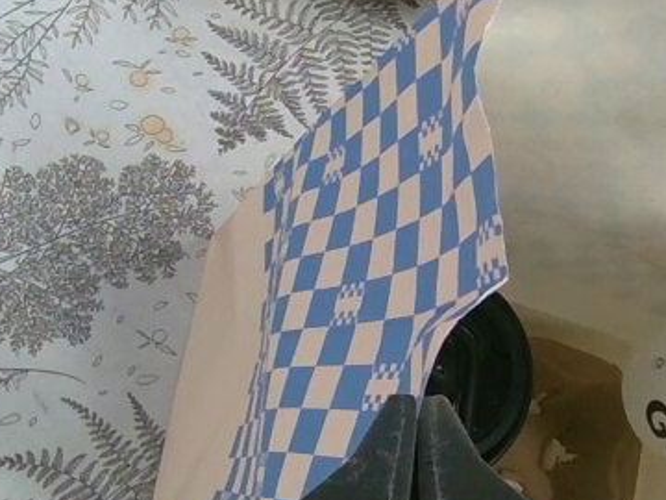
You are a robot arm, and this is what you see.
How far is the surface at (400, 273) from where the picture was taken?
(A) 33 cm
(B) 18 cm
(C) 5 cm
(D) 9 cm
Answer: B
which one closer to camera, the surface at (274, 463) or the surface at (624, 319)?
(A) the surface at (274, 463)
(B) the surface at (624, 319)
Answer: A
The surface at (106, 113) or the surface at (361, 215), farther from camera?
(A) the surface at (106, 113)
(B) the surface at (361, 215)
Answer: A
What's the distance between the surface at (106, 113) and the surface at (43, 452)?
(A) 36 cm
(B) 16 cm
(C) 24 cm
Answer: B
